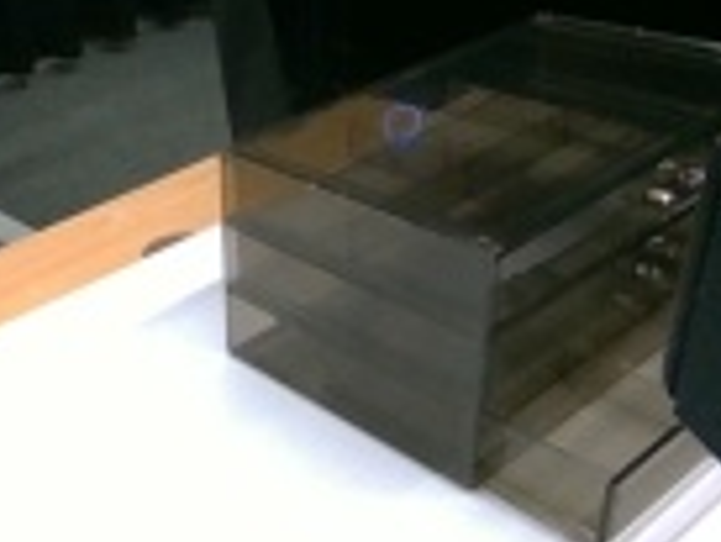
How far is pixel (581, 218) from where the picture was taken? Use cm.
Roughly 44.0 cm.

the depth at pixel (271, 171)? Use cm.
Depth: 46.0 cm.

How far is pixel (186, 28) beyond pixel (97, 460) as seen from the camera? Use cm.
254.7 cm farther.

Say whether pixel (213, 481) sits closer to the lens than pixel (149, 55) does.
yes

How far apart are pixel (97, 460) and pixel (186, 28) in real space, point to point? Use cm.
The distance is about 267.1 cm.

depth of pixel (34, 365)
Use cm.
I'd say 51.3 cm.

